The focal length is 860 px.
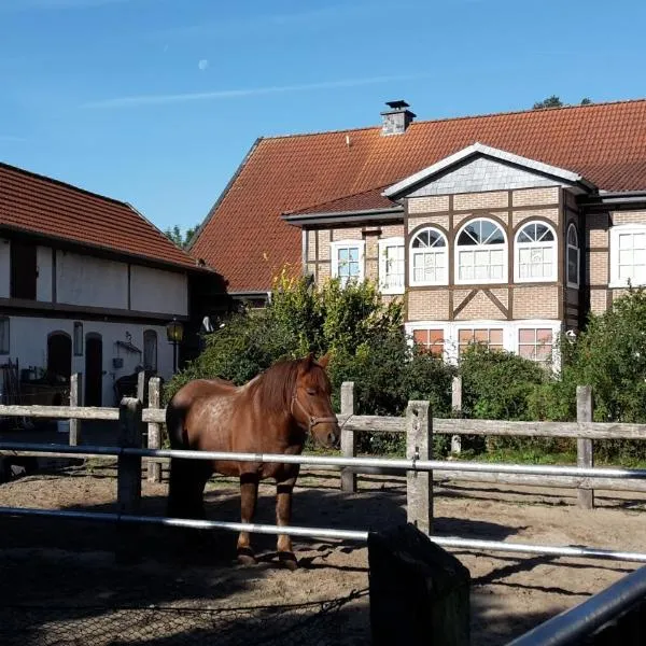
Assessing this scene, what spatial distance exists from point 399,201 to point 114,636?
19.7m

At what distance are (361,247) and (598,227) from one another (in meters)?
6.73

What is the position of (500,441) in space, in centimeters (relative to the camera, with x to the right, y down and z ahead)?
(292, 196, 1420)

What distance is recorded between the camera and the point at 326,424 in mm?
6441

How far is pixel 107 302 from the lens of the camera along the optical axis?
2641cm

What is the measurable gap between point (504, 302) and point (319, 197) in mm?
9603

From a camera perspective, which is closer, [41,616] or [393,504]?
[41,616]

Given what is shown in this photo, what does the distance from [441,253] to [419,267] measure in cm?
73

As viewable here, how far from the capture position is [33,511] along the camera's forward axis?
6.65m

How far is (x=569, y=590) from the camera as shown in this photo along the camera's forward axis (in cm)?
609

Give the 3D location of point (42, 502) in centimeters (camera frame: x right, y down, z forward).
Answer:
(-321, 205, 984)

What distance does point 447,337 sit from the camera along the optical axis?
74.0 ft

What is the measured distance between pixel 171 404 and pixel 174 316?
2196cm

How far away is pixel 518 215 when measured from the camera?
21688 millimetres

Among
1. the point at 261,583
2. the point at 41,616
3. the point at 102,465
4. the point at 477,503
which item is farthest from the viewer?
the point at 102,465

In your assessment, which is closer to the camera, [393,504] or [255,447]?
[255,447]

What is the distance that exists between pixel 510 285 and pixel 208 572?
1655 centimetres

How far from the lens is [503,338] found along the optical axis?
72.3ft

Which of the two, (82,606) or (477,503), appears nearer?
(82,606)

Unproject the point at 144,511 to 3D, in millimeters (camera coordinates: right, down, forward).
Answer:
(-1954, 2072, 9438)

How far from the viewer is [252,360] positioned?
55.2 ft

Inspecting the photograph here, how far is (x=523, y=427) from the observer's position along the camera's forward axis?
8695mm

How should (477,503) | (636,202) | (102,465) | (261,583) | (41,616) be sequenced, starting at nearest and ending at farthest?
1. (41,616)
2. (261,583)
3. (477,503)
4. (102,465)
5. (636,202)
